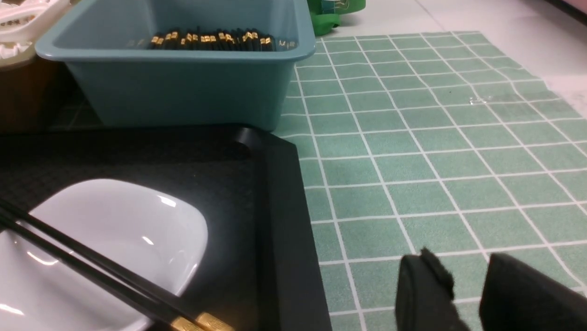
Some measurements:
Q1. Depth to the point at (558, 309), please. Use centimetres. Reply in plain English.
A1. The range from the camera to the point at (558, 309) is 8.3 centimetres.

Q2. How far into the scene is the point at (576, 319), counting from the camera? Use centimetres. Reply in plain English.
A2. The point at (576, 319) lies at roughly 8.1 centimetres from the camera.

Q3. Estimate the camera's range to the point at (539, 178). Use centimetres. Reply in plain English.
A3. The camera is separated from the point at (539, 178) by 35.9 centimetres.

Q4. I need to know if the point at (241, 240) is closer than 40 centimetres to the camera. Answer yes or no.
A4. Yes.

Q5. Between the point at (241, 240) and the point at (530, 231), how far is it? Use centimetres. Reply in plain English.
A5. The direct distance between the point at (530, 231) and the point at (241, 240) works out to 21.1 centimetres.

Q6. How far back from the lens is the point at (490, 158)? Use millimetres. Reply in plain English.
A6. The point at (490, 158) appears at a camera distance of 384 millimetres.

